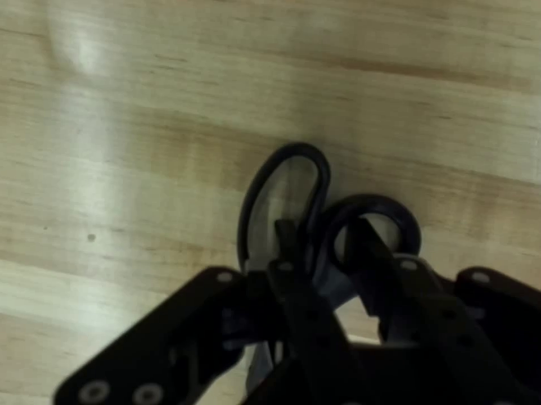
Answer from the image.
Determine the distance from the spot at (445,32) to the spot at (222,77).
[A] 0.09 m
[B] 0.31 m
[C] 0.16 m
[A] 0.09 m
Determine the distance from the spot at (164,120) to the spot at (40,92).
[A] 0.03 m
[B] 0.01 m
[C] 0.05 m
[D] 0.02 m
[C] 0.05 m
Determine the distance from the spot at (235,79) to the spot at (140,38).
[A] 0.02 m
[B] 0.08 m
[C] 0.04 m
[C] 0.04 m
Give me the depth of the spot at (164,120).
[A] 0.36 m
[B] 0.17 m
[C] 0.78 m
[B] 0.17 m
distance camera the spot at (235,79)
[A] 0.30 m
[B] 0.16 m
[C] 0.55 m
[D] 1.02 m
[B] 0.16 m
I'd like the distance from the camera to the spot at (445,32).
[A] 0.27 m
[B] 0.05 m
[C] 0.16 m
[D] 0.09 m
[C] 0.16 m
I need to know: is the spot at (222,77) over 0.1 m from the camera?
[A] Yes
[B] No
[A] Yes
